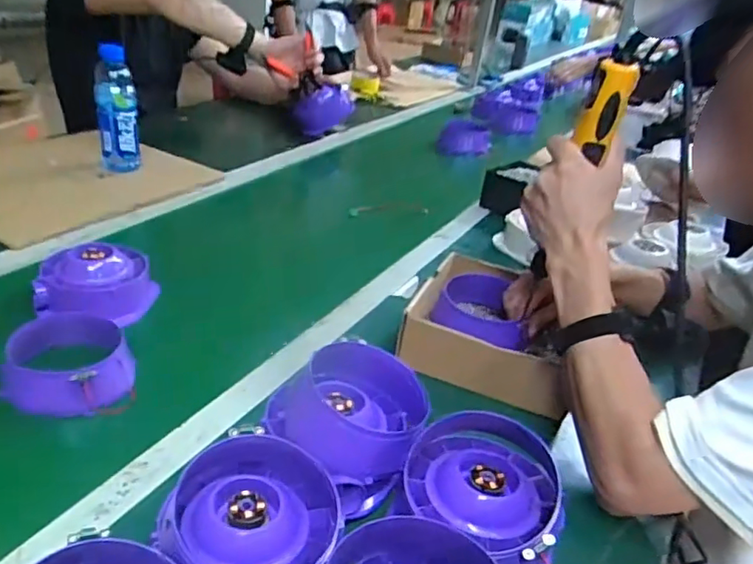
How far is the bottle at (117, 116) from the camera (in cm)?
105.9
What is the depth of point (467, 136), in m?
1.40
